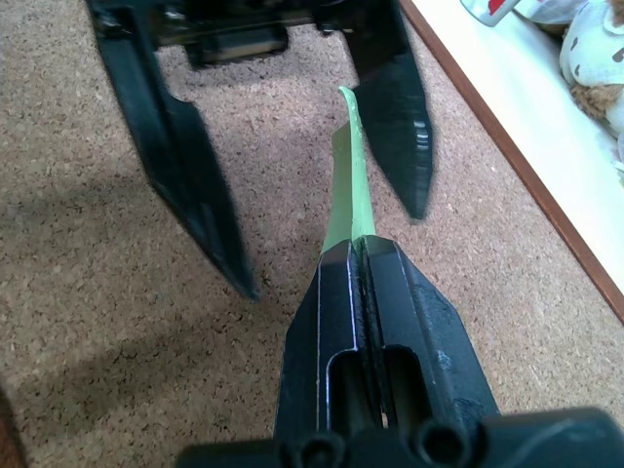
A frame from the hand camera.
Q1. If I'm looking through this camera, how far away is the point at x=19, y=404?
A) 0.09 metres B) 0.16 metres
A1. A)

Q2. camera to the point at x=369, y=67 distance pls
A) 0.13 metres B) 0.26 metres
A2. A)

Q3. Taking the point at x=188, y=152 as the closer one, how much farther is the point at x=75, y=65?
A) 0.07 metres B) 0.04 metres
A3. B)

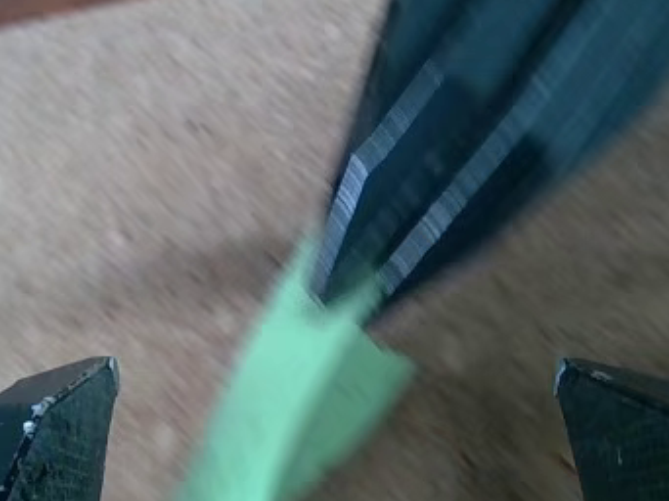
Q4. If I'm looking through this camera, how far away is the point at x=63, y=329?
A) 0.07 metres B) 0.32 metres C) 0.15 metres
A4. C)

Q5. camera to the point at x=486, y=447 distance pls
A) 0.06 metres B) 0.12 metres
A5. B)

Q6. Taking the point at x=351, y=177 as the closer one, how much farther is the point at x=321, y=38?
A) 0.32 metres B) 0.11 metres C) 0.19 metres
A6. B)

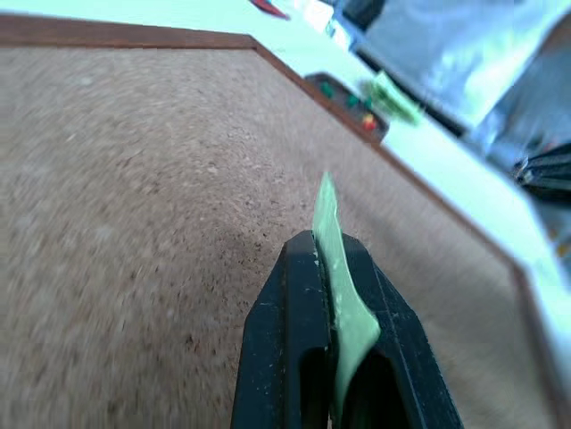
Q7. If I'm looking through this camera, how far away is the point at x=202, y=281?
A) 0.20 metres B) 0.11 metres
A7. B)

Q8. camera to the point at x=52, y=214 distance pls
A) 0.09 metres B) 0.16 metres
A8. A)

